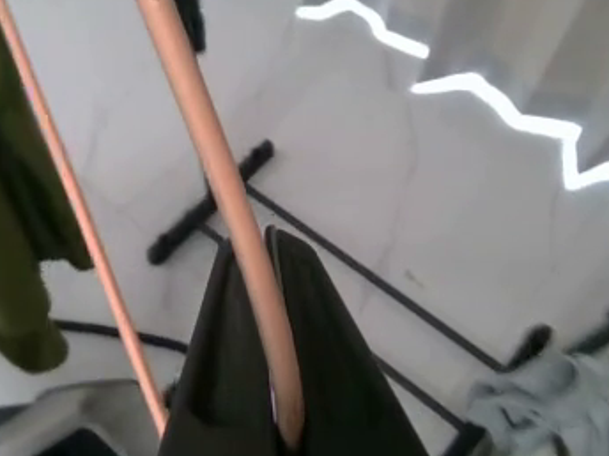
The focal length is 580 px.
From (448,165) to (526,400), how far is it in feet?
2.74

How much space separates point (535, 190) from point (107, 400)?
106.2cm

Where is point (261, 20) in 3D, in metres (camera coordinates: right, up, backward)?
(-0.127, 0.590, -1.648)

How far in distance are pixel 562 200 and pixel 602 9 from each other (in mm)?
400

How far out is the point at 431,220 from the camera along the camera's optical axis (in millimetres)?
1350

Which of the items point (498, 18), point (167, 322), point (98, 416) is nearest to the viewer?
point (98, 416)

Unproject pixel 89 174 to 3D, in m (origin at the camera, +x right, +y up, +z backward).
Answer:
(-0.535, 0.137, -1.368)

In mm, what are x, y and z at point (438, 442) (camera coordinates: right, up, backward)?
(251, -408, -1100)

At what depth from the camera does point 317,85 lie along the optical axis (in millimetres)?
1535

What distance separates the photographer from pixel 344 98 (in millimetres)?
1518

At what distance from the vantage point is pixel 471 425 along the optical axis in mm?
1106

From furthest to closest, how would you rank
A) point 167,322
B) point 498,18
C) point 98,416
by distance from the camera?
point 498,18 → point 167,322 → point 98,416

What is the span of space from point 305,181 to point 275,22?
1.778 ft

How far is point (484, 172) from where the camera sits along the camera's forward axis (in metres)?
1.42

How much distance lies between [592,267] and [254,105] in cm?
86.5

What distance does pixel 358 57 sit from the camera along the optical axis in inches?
62.56

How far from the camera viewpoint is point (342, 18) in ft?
5.44

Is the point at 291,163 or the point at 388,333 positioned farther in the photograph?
the point at 291,163

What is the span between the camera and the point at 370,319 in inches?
48.13

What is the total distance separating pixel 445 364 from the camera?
1.18 metres

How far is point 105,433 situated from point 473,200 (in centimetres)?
95.9

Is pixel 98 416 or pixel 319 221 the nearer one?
pixel 98 416

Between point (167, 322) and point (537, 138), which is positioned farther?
point (537, 138)
